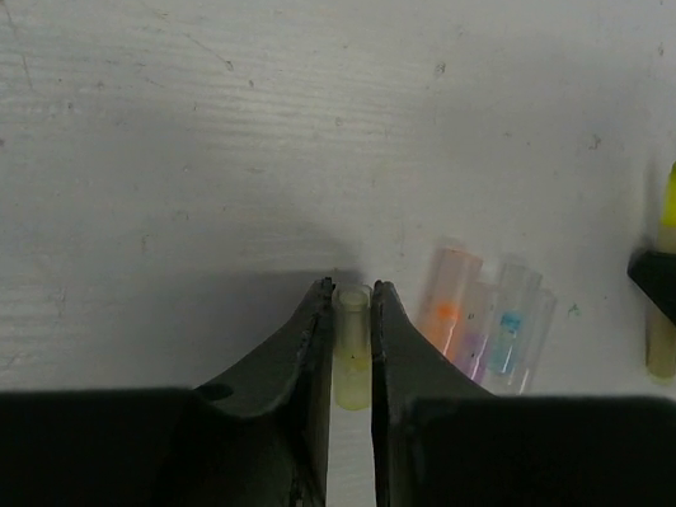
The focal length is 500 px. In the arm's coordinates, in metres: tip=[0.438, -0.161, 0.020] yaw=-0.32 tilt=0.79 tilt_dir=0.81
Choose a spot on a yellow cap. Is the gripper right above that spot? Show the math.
Yellow cap: at (351, 336)
Where the gripper would land: (359, 288)
Gap right in the picture ≈ -0.006 m
Gap up in the picture ≈ -0.010 m
Picture right, in the arm's axes = (cos(yaw), sin(yaw)) = (cos(-0.32), sin(-0.32)) = (0.949, -0.315)
Picture up, in the arm's axes = (-sin(yaw), cos(yaw)) = (0.315, 0.949)
Move = gap right × picture right + gap up × picture up = -0.006 × (0.949, -0.315) + (-0.010) × (0.315, 0.949) = (-0.009, -0.008) m
Goal = tip + move = (0.438, -0.161) + (-0.009, -0.008) = (0.429, -0.169) m
Distance to move = √((-0.009)² + (-0.008)²) = 0.012 m
Lined up (within 0.02 m)? 0.012 < 0.02, so yes
